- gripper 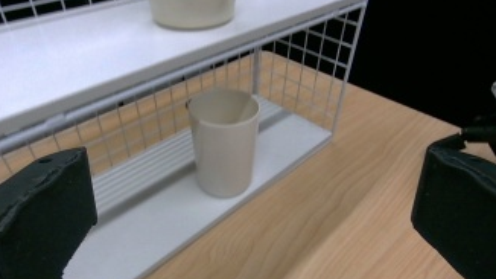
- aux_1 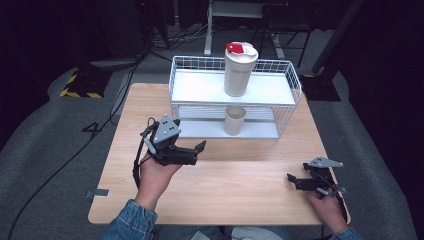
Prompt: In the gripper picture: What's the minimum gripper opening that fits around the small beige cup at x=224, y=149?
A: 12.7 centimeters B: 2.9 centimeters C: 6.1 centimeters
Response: C

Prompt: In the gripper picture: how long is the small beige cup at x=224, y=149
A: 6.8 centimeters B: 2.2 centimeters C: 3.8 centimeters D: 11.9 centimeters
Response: D

